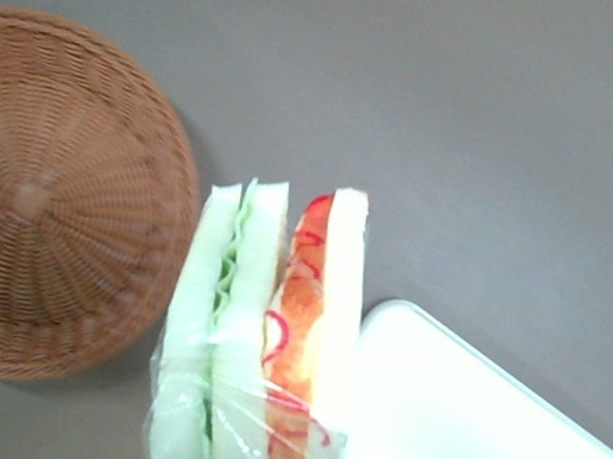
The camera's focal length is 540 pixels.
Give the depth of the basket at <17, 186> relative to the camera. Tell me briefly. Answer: Depth: 0.474 m.
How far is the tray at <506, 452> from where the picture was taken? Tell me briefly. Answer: Looks like 0.518 m.
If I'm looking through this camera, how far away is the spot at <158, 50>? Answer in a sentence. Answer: It's roughly 0.497 m from the lens.
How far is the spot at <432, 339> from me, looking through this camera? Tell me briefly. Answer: Looks like 0.513 m.
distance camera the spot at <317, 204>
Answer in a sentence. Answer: I'd estimate 0.137 m.
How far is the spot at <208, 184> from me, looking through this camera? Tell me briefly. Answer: About 0.501 m.
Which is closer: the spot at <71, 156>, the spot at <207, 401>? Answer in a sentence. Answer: The nearer one is the spot at <207, 401>.
